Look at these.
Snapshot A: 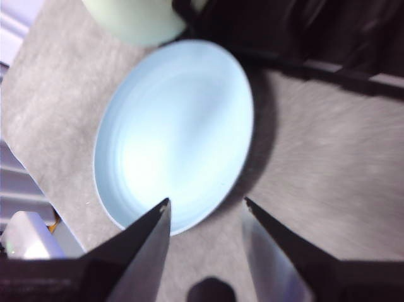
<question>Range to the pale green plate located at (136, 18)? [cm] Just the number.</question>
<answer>24.8</answer>
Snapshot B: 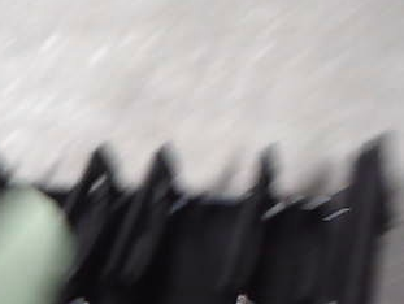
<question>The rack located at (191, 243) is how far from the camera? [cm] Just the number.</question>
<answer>41.1</answer>
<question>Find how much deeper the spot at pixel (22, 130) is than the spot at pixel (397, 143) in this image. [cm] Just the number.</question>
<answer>14.7</answer>
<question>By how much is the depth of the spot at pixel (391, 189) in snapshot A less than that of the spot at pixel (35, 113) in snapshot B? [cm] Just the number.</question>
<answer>39.9</answer>
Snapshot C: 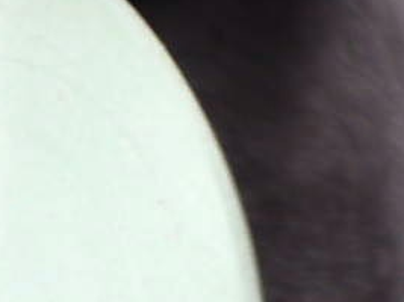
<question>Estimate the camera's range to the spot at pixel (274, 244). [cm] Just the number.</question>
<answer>19.2</answer>
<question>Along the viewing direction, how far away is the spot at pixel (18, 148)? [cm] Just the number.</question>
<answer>17.3</answer>
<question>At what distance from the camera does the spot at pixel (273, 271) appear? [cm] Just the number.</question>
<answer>19.1</answer>
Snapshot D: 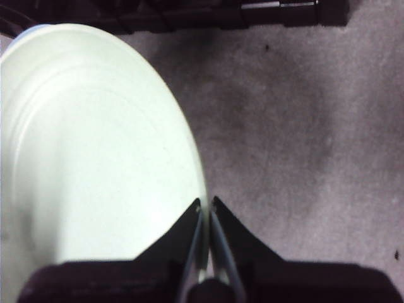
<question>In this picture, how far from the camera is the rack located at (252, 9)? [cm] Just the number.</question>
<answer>20.8</answer>
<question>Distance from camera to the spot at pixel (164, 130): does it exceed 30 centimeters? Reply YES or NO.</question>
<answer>NO</answer>
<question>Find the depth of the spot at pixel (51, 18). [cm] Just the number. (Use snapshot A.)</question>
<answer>58.7</answer>
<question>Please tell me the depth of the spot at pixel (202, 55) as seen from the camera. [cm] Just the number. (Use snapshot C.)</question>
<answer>21.9</answer>
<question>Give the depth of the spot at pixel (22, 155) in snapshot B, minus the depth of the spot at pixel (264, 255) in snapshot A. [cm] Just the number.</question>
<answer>45.5</answer>
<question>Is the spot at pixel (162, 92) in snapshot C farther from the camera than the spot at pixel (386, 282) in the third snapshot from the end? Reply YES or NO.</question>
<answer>NO</answer>
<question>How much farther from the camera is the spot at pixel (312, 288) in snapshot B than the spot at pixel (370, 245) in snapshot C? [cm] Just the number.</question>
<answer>18.4</answer>
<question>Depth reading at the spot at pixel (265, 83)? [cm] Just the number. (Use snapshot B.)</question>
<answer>51.3</answer>
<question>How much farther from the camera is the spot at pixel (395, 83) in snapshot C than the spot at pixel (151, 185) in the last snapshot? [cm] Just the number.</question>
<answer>2.5</answer>
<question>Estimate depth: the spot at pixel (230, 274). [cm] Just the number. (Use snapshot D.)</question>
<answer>8.0</answer>
